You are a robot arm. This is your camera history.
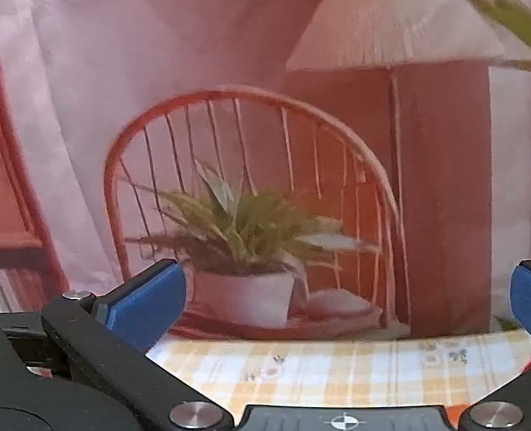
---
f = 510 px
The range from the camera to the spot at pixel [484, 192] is 53.7 cm.
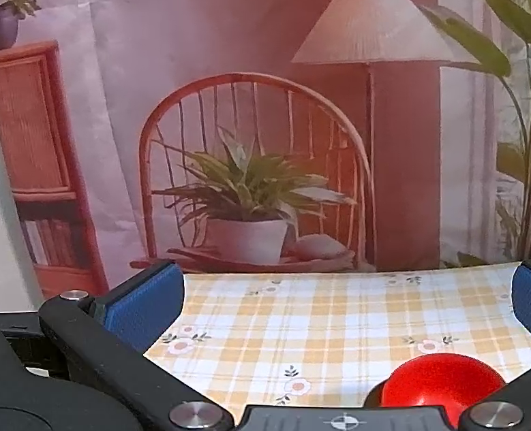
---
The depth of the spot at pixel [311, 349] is 60.7 cm.
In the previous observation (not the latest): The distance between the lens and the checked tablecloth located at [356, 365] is 55.0 cm.
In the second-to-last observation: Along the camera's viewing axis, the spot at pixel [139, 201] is 66.2 cm out.
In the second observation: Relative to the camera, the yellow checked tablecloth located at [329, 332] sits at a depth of 63.3 cm.
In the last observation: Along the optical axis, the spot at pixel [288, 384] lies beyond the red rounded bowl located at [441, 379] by 10.5 cm.
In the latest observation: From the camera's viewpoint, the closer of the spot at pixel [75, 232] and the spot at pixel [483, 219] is the spot at pixel [483, 219].
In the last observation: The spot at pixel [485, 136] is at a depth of 71.4 cm.
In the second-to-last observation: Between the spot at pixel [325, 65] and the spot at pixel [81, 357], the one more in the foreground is the spot at pixel [81, 357].
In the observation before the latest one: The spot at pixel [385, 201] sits 57.3 cm from the camera.
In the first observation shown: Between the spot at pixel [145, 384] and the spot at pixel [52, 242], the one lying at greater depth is the spot at pixel [52, 242].
